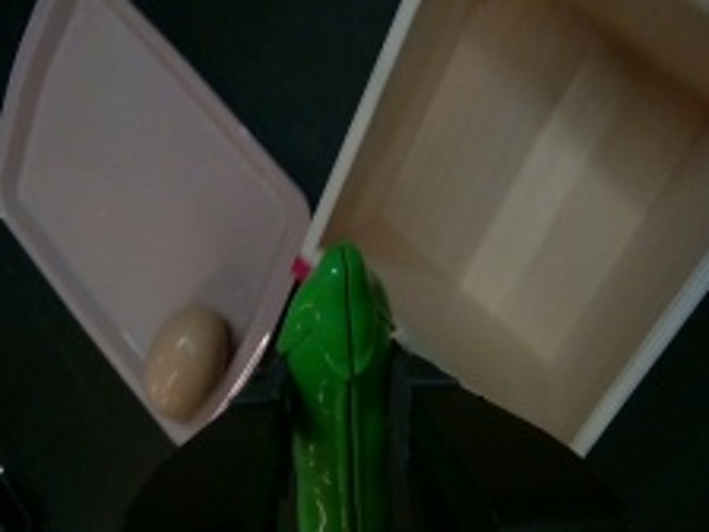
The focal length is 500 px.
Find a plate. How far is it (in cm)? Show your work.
Pixel: (115, 137)
Edges: (19, 45), (262, 349)
Apparent size = sqrt((262 - 19)^2 + (349 - 45)^2) = 389 px
Physical size ≈ 23.7 cm
Depth = focal length * physical size / apparent size = 500 * 23.7 / 389 = 30.5 cm
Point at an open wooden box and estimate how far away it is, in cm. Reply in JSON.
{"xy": [558, 156], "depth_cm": 23.0}
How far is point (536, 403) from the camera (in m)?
0.213
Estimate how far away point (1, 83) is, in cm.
36.3
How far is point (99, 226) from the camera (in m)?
0.341
